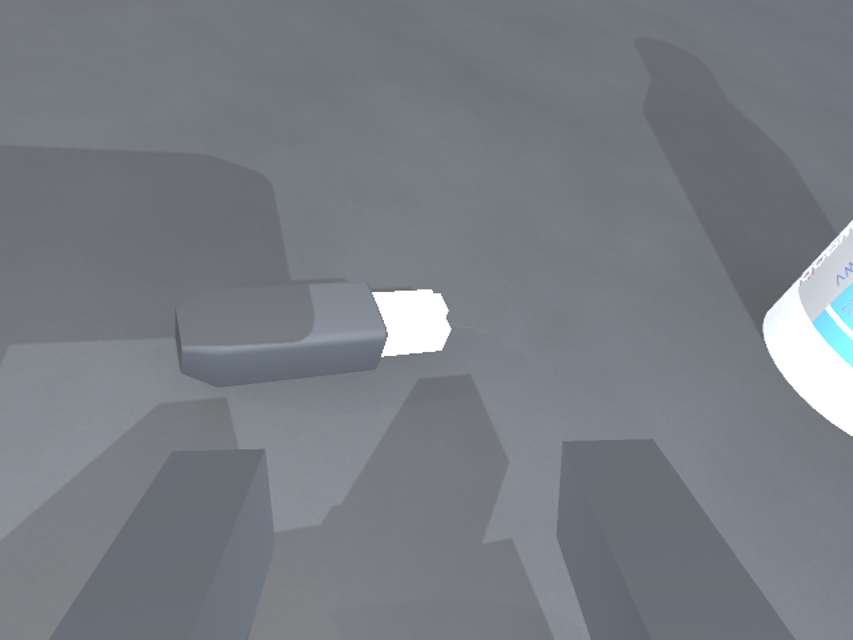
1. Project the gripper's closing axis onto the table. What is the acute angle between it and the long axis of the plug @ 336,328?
19 degrees
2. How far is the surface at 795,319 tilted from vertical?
0 degrees
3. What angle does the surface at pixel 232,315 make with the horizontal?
0 degrees
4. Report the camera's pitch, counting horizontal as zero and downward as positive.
43 degrees
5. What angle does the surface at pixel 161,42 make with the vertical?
90 degrees
